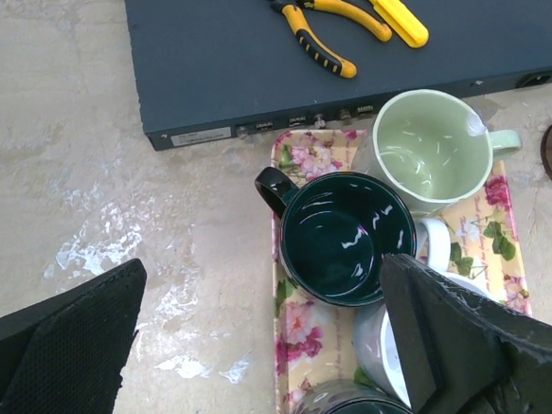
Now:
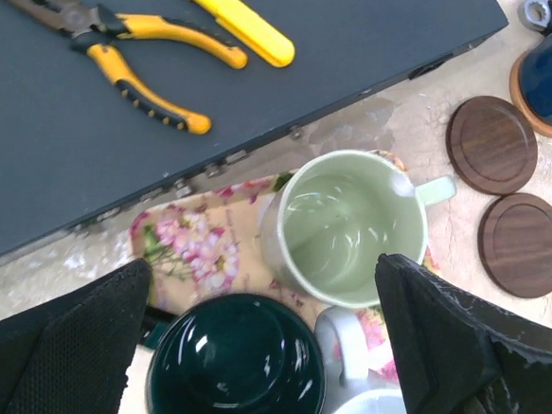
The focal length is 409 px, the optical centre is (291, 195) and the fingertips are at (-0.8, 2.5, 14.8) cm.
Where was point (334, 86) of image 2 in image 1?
[454, 70]
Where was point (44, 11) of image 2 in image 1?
out of view
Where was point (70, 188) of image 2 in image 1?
[248, 94]
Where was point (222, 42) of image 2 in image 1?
[376, 19]
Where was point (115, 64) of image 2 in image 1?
[299, 19]
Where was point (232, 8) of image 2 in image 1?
out of view
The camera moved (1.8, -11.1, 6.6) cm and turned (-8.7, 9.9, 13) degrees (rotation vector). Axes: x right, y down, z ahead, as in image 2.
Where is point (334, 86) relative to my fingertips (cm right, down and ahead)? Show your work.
In image 1: (454, 70)
Lens distortion: small
Without the rotation = (454, 70) rotated by (8.7, -9.9, -13) degrees = (346, -21)
Disparity in y = -21 - 86 = -107 px
Pixels from centre = -21 - 195 = -216 px
Depth = (focal length × move down - pixels from centre × move ahead) / disparity = (409 × (-11.1) - (-216) × 6.6) / (-107) = (-4539.9 - (-1425.6)) / (-107) = -3114.3 / (-107) = 29.1 cm
Right of the camera = (x - centre x) × depth / focal length = (334 - 291) × 29.1 / 409 = 3.1 cm
Down from the camera = (y - centre y) × depth / focal length = (86 - 195) × 29.1 / 409 = -7.8 cm
From the fingertips = (right, down, depth) - fingertips = (3.1, -7.8, 29.1) - (-0.8, 2.5, 14.8) = (3.9, -10.3, 14.3) cm
Would closing now pinch that exact spot? no
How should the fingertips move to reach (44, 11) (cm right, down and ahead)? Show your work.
In image 1: out of view, so can't triangulate
Depth ≈ 24.3 cm
Right of the camera ≈ -14.9 cm
Down from the camera ≈ -11.1 cm
From the fingertips = (right, down, depth) - fingertips = (-14.9, -11.1, 24.3) - (-0.8, 2.5, 14.8) = (-14.1, -13.6, 9.5) cm
Would closing now pinch that exact spot? no
